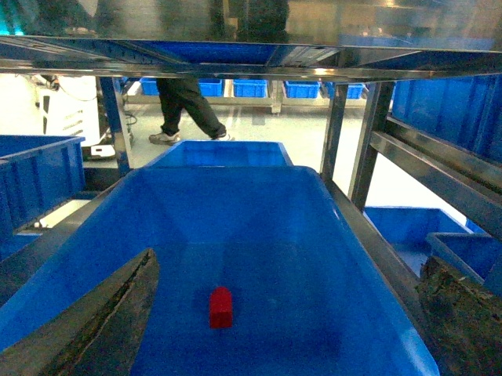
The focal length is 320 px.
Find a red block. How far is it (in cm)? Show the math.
Position in the image: (220, 301)
Endpoints: (221, 287), (221, 327)
Size in the image = 327 - 287 = 40 px
Actual size ≈ 5.7 cm
Distance = focal length × actual size / size in the image = 320 × 5.7 / 40 = 45.6 cm
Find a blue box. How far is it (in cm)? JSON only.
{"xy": [187, 153], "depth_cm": 102.9}
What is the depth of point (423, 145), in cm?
73.0
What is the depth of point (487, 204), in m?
0.468
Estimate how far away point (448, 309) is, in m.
0.084
